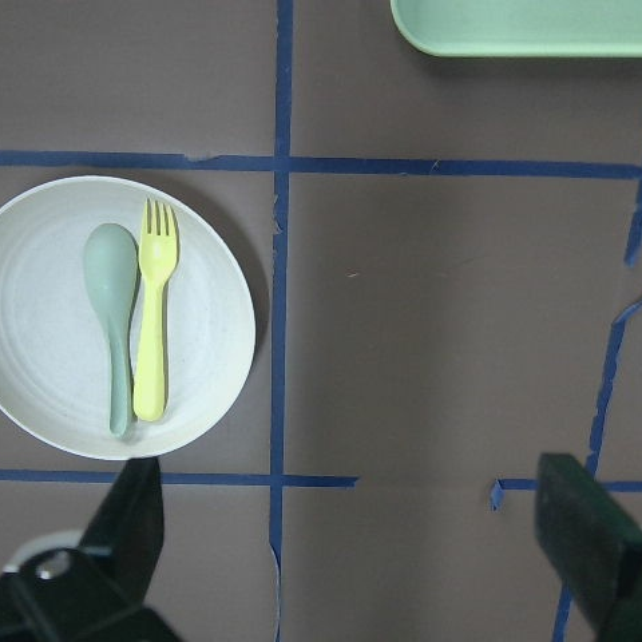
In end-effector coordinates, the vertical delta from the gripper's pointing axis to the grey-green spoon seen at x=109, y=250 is 2.9 cm up.
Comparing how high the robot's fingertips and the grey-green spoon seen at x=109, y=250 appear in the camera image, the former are lower.
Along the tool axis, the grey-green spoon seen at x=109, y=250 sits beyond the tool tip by 27.0 cm.
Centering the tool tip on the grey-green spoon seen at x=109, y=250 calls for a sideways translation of 14.8 cm to the left.
